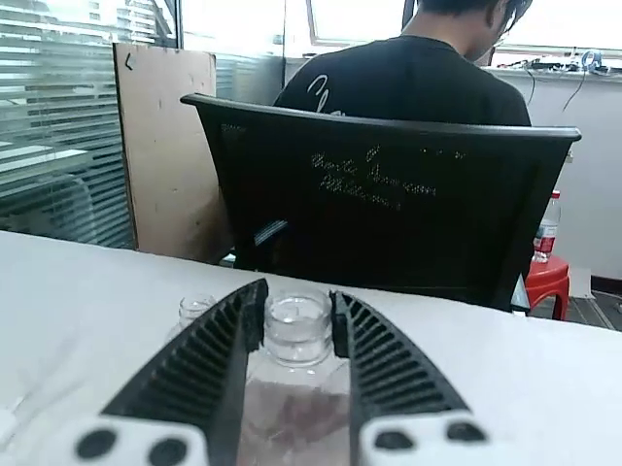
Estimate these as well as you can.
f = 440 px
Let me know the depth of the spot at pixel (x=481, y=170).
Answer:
The depth is 0.501 m.
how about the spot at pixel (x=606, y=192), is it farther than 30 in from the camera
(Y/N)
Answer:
Y
